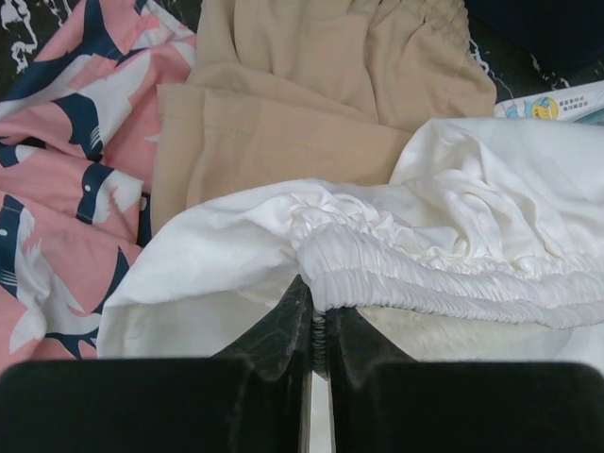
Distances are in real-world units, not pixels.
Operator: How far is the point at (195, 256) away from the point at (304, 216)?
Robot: Approximately 4.8 cm
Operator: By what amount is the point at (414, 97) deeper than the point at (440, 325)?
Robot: Approximately 8.5 cm
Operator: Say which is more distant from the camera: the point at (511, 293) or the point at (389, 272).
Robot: The point at (511, 293)
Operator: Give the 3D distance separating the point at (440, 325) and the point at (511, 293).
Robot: Approximately 4.6 cm
